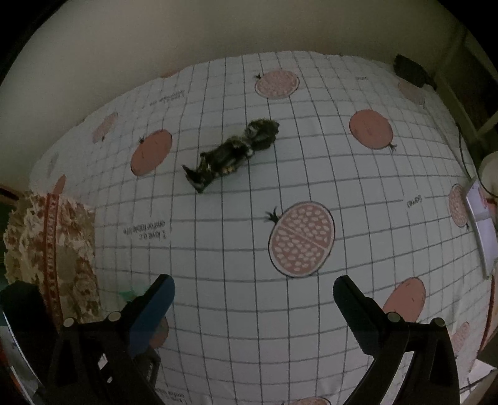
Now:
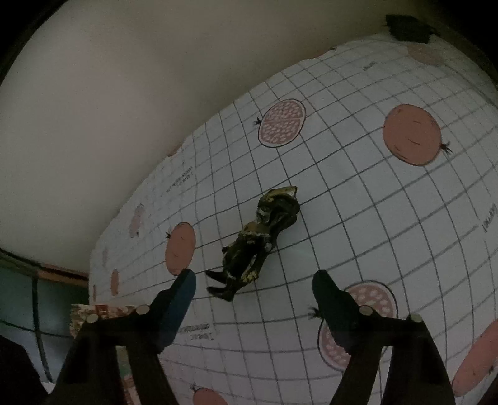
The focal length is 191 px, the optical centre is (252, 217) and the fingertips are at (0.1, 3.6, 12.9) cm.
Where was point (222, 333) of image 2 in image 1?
[176, 230]
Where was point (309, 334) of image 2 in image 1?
[262, 236]
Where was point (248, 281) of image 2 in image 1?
[227, 172]
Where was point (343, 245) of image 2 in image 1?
[300, 173]
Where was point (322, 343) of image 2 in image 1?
[272, 245]
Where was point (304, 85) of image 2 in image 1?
[305, 67]
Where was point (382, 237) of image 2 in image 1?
[330, 177]
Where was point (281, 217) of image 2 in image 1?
[264, 138]
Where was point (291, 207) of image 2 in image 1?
[272, 134]
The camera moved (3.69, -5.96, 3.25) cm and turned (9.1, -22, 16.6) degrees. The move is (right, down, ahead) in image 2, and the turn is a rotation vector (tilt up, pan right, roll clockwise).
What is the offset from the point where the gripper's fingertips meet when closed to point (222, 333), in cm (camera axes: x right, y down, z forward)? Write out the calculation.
Same point in image 1: (176, 230)
Lens distortion: too large to triangulate
Depth ≈ 16.3 cm
Right of the camera ≈ -3.0 cm
Down from the camera ≈ 11.5 cm
From the fingertips = (right, down, depth) − fingertips = (-3.0, 11.5, 16.3) − (0.1, 3.6, 12.9) = (-3.1, 7.9, 3.4) cm
If I closed now, would that point be between the fingertips? no
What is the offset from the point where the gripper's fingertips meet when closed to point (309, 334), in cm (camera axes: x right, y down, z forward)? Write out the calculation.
Same point in image 1: (262, 236)
Lens distortion: too large to triangulate
Depth ≈ 12.2 cm
Right of the camera ≈ 4.4 cm
Down from the camera ≈ 9.0 cm
From the fingertips = (right, down, depth) − fingertips = (4.4, 9.0, 12.2) − (0.1, 3.6, 12.9) = (4.3, 5.4, -0.7) cm
If I closed now, would that point be between the fingertips? no
